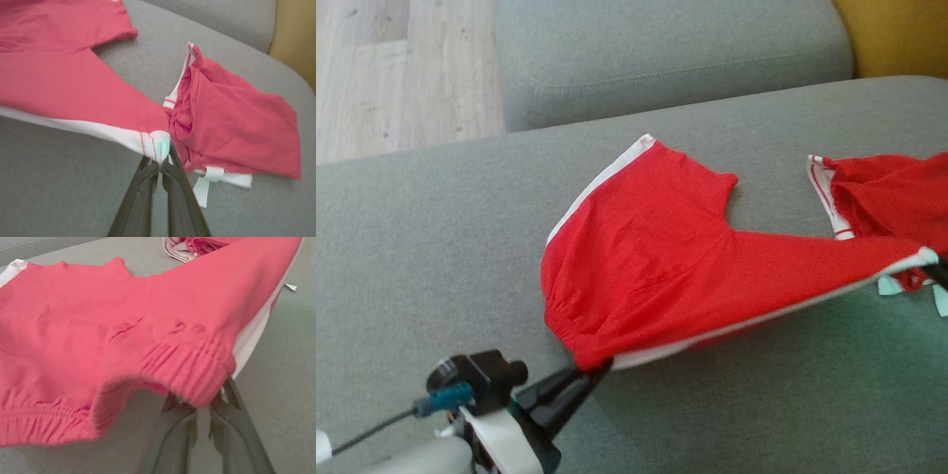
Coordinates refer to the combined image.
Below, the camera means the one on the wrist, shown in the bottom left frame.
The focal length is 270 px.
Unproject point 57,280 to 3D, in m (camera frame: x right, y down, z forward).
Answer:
(-0.117, -0.089, 0.338)

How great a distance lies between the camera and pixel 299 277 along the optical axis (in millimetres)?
448

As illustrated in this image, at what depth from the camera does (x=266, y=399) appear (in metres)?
0.245

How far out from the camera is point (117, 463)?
0.635 ft

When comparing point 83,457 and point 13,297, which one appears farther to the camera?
point 13,297

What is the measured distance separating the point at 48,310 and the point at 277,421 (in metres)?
0.239

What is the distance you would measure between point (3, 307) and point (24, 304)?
0.018m

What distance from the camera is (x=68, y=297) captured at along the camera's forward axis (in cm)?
30.2

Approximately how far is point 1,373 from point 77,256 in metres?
0.286

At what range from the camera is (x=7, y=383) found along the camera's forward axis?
7.56 inches

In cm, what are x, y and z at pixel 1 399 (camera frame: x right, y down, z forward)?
(-9.6, 2.7, 18.4)

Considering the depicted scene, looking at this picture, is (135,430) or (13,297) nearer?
(135,430)

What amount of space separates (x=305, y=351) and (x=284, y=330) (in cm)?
3.7

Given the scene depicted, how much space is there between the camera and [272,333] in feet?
1.039

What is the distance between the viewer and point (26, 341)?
23.9 cm

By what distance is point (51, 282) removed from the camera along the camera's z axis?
33.4 centimetres

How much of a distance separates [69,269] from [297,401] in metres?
0.312

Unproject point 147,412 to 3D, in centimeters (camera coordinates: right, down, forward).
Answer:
(-0.8, 4.6, 22.3)

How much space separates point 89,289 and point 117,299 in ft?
0.136

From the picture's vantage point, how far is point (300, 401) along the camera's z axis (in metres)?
0.253
